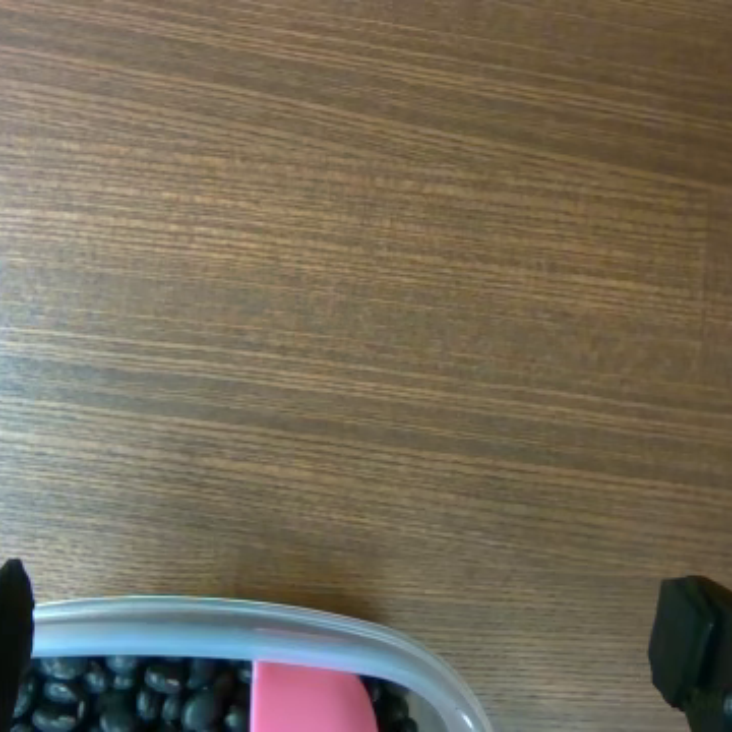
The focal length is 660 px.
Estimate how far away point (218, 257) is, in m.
0.24
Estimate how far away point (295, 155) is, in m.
0.25
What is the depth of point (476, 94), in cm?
25.5
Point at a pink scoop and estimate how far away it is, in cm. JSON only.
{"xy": [308, 700], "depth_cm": 17.1}
